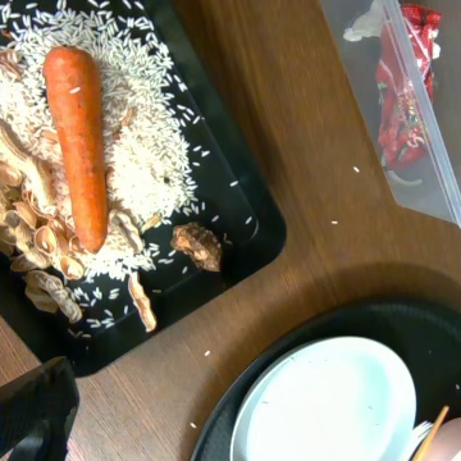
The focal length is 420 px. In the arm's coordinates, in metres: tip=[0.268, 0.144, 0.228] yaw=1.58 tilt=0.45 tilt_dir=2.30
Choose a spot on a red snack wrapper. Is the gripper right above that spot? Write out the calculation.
Red snack wrapper: at (401, 136)
Where the gripper would land: (172, 226)
Offset right in the picture ~ 0.164 m
Offset up in the picture ~ 0.068 m
Picture right, in the arm's axes = (cos(yaw), sin(yaw)) = (cos(1.58), sin(1.58)) = (-0.009, 1.000)
Picture up, in the arm's axes = (-sin(yaw), cos(yaw)) = (-1.000, -0.009)
Move = offset right * picture right + offset up * picture up = 0.164 * (-0.009, 1.000) + 0.068 * (-1.000, -0.009) = (-0.069, 0.163) m
Goal = tip + move = (0.268, 0.144) + (-0.069, 0.163) = (0.199, 0.307) m
Distance to move = sqrt((-0.069)**2 + 0.163**2) = 0.177 m
Lined up (within 0.02 m)? 0.177 >= 0.02, so no
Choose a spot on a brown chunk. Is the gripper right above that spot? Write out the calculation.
Brown chunk: at (196, 242)
Where the gripper would land: (172, 226)
Offset right in the picture ~ 0.016 m
Offset up in the picture ~ -0.010 m
Picture right, in the arm's axes = (cos(yaw), sin(yaw)) = (cos(1.58), sin(1.58)) = (-0.009, 1.000)
Picture up, in the arm's axes = (-sin(yaw), cos(yaw)) = (-1.000, -0.009)
Move = offset right * picture right + offset up * picture up = 0.016 * (-0.009, 1.000) + (-0.010) * (-1.000, -0.009) = (0.010, 0.016) m
Goal = tip + move = (0.268, 0.144) + (0.010, 0.016) = (0.278, 0.160) m
Distance to move = sqrt(0.010**2 + 0.016**2) = 0.019 m
Lined up (within 0.02 m)? 0.019 < 0.02, so yes
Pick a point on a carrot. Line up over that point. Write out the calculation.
Carrot: at (71, 69)
Where the gripper would land: (172, 226)
Offset right in the picture ~ -0.060 m
Offset up in the picture ~ 0.103 m
Picture right, in the arm's axes = (cos(yaw), sin(yaw)) = (cos(1.58), sin(1.58)) = (-0.009, 1.000)
Picture up, in the arm's axes = (-sin(yaw), cos(yaw)) = (-1.000, -0.009)
Move = offset right * picture right + offset up * picture up = -0.060 * (-0.009, 1.000) + 0.103 * (-1.000, -0.009) = (-0.102, -0.061) m
Goal = tip + move = (0.268, 0.144) + (-0.102, -0.061) = (0.166, 0.083) m
Distance to move = sqrt((-0.102)**2 + (-0.061)**2) = 0.119 m
Lined up already (within 0.02 m)? 0.119 >= 0.02, so no
